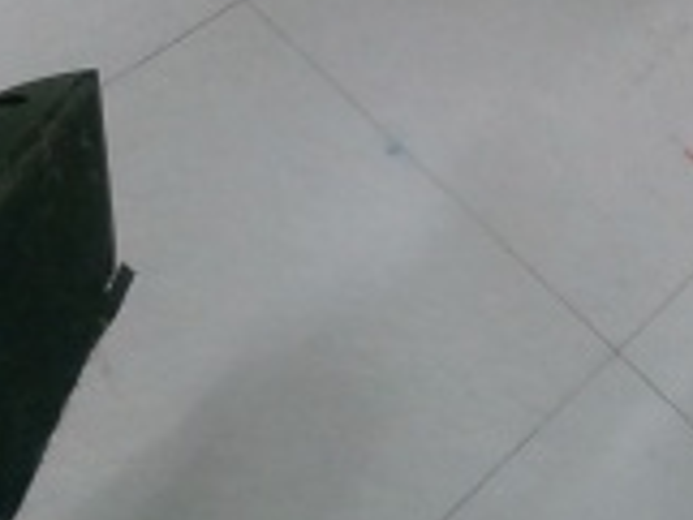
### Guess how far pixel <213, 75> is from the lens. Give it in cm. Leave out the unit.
16.9

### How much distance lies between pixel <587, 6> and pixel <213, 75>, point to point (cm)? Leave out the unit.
7.4

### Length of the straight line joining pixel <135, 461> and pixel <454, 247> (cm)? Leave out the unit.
6.1

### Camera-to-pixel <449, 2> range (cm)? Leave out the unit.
17.9

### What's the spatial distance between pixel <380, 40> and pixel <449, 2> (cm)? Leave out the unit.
1.6

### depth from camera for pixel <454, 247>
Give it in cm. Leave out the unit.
15.7

